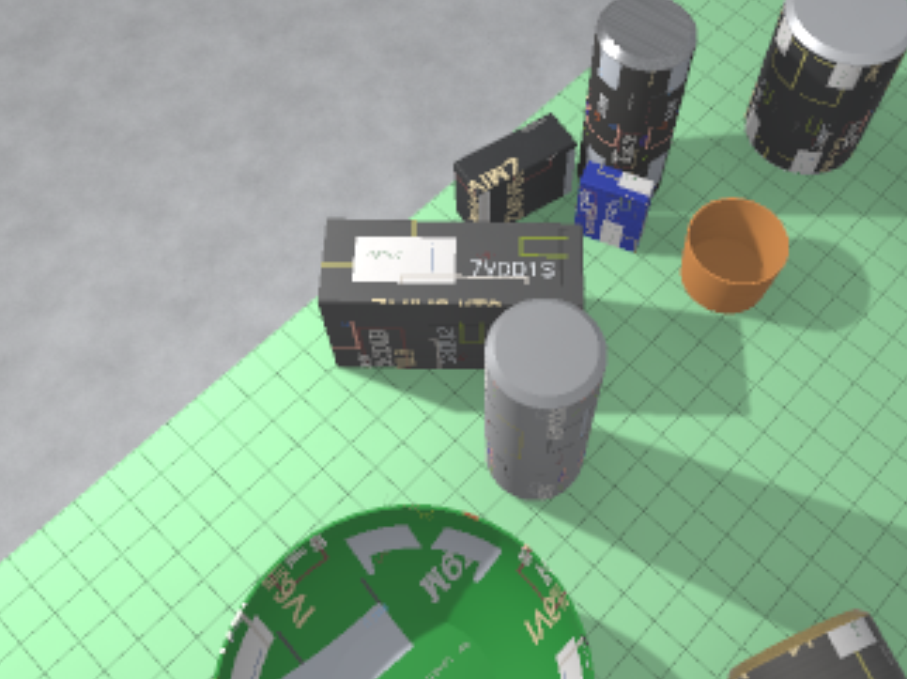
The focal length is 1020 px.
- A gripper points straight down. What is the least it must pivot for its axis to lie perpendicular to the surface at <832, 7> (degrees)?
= 0
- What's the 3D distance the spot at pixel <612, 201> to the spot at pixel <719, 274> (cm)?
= 8
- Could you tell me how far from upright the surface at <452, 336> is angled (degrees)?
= 0
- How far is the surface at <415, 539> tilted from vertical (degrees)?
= 31
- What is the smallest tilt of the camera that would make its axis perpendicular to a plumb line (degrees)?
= 64
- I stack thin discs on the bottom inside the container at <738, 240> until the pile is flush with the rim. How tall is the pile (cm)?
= 4
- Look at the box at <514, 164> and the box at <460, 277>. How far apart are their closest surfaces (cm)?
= 4
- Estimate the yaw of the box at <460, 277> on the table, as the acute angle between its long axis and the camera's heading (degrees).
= 85
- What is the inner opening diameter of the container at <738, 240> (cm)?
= 6
